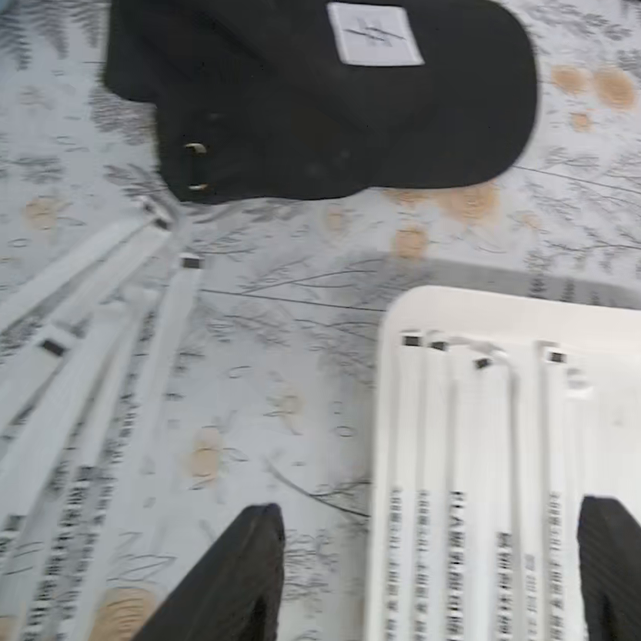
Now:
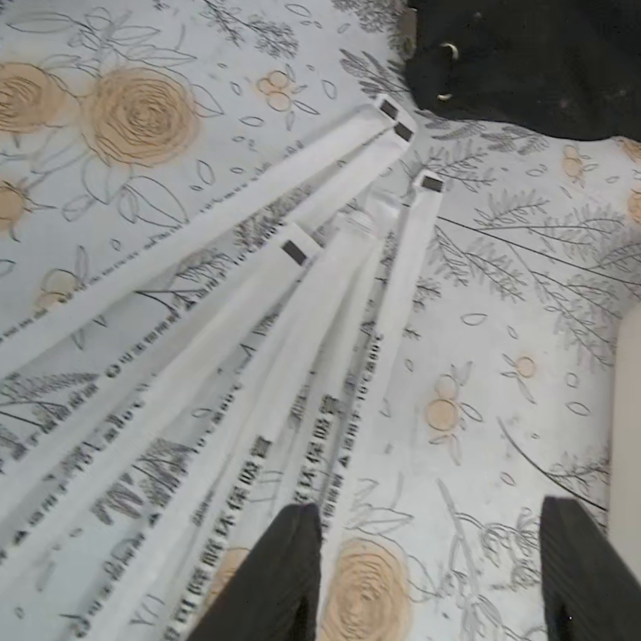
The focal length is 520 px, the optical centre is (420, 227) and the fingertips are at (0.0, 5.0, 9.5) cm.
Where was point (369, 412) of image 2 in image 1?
[128, 472]
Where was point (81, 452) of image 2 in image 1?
out of view
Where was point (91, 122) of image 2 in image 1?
out of view
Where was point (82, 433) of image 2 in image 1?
out of view
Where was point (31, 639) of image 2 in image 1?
out of view
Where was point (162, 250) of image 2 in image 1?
out of view
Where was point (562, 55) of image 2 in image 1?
[295, 132]
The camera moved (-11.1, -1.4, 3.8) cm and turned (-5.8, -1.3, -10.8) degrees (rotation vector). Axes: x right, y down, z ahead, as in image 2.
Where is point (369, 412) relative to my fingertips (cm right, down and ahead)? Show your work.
Match in image 1: (128, 472)
Lens distortion: small
Without the rotation = (128, 472) rotated by (5.8, 1.3, 10.8) degrees = (119, 354)
Parallax in x = 119 − 369 = -250 px
Pixels from centre = 119 − 420 = -301 px
Depth = (focal length × move right − pixels from centre × move ahead) ÷ parallax = (520 × (-11.1) − (-301) × 3.8) ÷ (-250) = (-5772 − (-1143.8)) ÷ (-250) = -4628.2 ÷ (-250) = 18.5 cm
Right of the camera ≈ -1.8 cm
Down from the camera ≈ 6.1 cm
Offset = (right, down, depth) − fingertips = (-1.8, 6.1, 18.5) − (0.0, 5.0, 9.5) = (-1.8, 1.1, 9.0) cm
Between the fingers? no
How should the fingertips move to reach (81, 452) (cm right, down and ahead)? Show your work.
Match in image 1: out of view, so can't triangulate
Estimated depth ≈ 15.7 cm
Right of the camera ≈ -10.3 cm
Down from the camera ≈ 6.4 cm
Offset = (right, down, depth) − fingertips = (-10.3, 6.4, 15.7) − (0.0, 5.0, 9.5) = (-10.3, 1.4, 6.2) cm
Between the fingers? no
